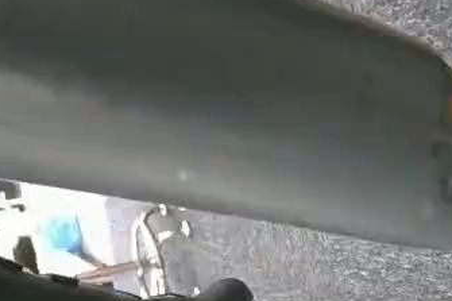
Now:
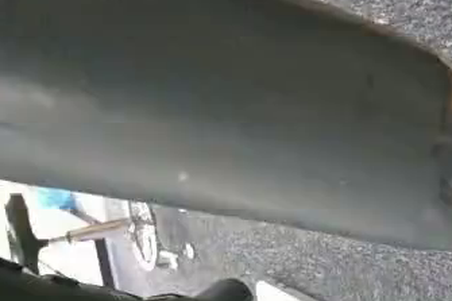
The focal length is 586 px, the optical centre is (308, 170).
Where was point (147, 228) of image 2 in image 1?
[155, 272]
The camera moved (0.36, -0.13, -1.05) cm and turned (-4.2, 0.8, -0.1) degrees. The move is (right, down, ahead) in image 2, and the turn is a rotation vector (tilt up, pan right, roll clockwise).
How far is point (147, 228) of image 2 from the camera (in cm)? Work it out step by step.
In image 1: (155, 272)
Lens distortion: small
Corrected for the turn = (155, 272) rotated by (4.2, -0.8, 0.1) degrees = (148, 228)
Disparity in x = 148 − 147 = 1 px, too small to triangulate
Estimated depth ≈ 188.2 cm
